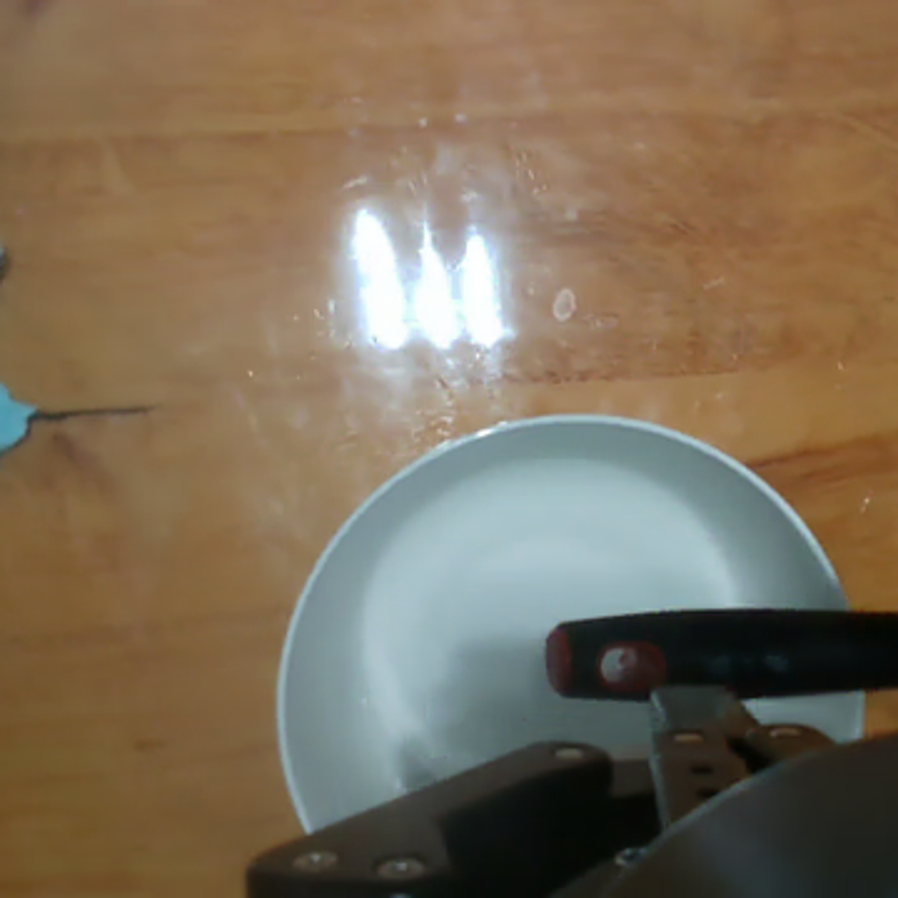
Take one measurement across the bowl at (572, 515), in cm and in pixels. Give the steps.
Actual size ≈ 17.1 cm
Edges: (282, 659), (805, 528)
Apparent size = √((805 − 282)² + (659 − 528)²) = 539 px
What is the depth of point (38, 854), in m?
0.429
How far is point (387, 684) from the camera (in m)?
0.416
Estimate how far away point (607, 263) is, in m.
0.436
